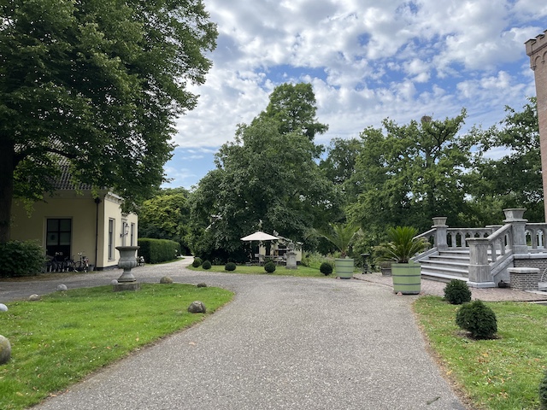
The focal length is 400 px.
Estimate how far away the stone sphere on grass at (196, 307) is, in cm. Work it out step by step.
Edges: (187, 308), (206, 308)
Real size ≈ 37.4 cm
Size in pixels = 206 - 187 = 19 px
Depth = focal length * real size / size in pixels = 400 * 37.4 / 19 = 787.4 cm
